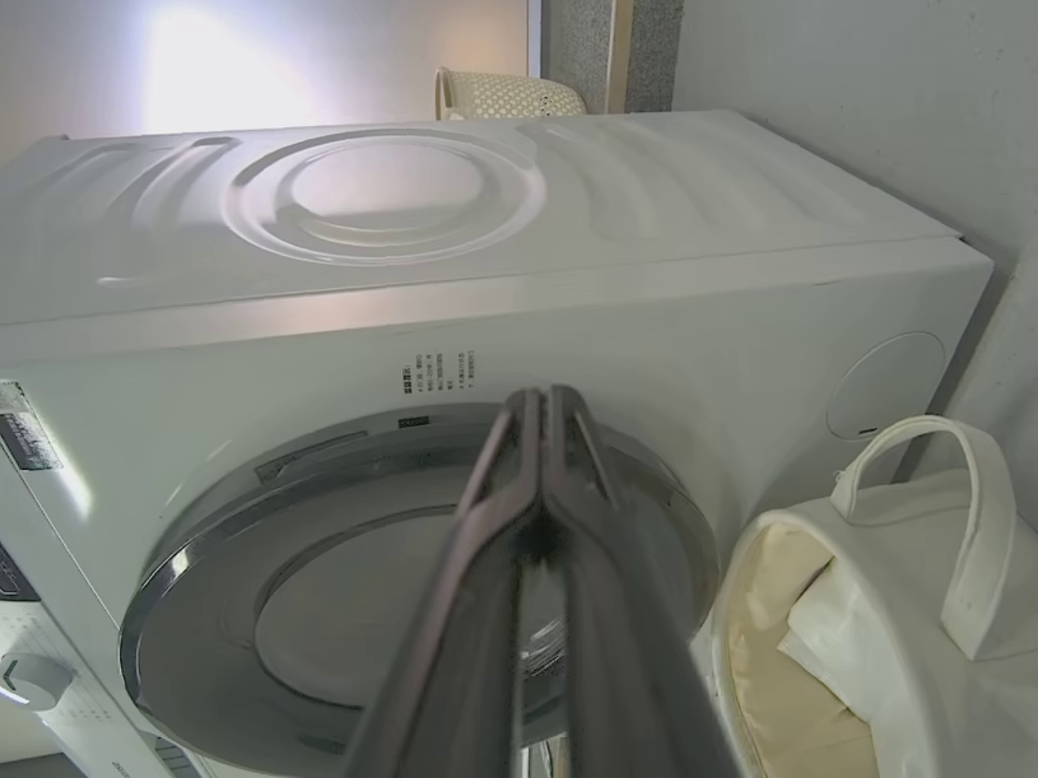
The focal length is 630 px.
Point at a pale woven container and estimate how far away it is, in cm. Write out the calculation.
Position in the image: (478, 94)
Edges: (436, 93), (576, 93)
Size in the image = 576 - 436 = 140 px
Actual size ~ 24.4 cm
Depth = focal length * actual size / size in the image = 630 * 24.4 / 140 = 109.8 cm
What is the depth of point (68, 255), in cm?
44.7
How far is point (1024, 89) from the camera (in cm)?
48.3
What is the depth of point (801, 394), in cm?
52.0
